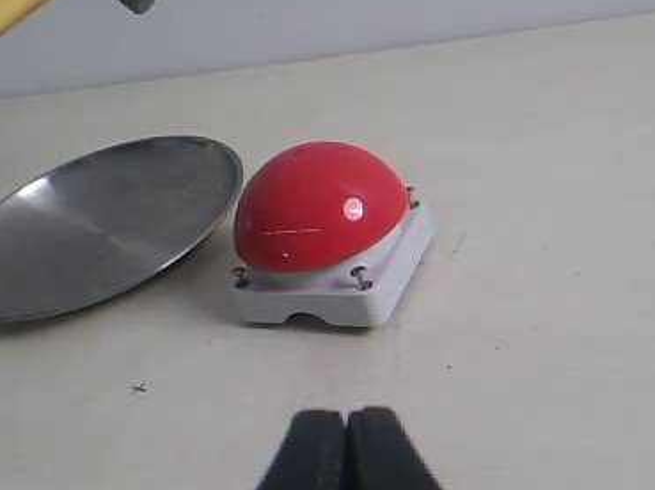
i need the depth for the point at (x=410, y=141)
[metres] 0.584 m
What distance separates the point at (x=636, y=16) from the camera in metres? 0.648 m
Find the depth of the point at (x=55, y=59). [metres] 0.856 m
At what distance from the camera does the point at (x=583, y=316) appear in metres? 0.395 m
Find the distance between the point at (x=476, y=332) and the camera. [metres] 0.406 m
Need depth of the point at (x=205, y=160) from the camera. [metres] 0.622 m
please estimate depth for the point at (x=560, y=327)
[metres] 0.394 m
